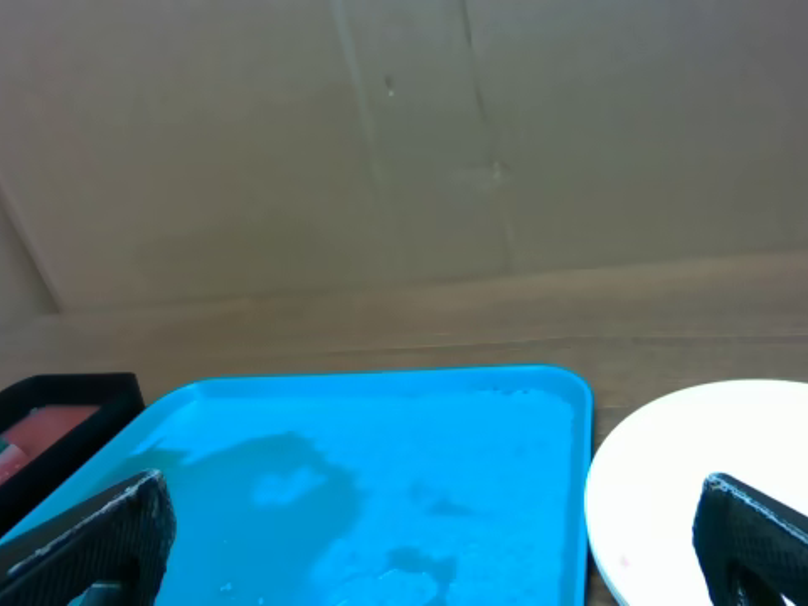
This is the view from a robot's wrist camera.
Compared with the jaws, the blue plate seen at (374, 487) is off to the left.
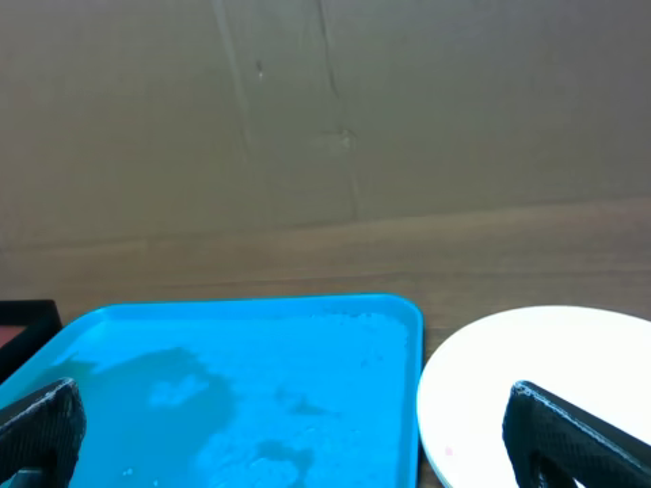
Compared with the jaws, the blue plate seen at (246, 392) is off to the left.
